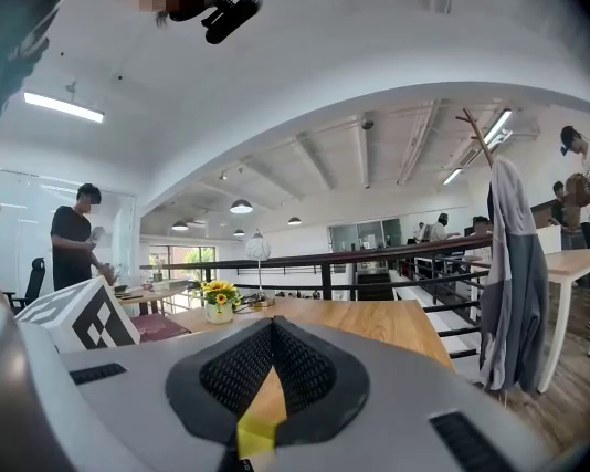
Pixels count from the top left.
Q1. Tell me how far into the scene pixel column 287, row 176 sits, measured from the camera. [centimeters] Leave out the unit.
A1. 511.8

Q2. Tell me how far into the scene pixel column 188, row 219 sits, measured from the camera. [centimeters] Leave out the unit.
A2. 549.3

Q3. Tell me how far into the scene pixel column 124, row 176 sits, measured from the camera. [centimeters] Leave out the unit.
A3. 212.8

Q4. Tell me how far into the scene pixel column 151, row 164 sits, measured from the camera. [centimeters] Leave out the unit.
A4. 255.2

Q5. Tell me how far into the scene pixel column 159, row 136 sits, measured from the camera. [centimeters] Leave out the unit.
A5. 244.4

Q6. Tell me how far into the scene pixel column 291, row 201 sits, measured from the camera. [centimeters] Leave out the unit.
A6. 677.3

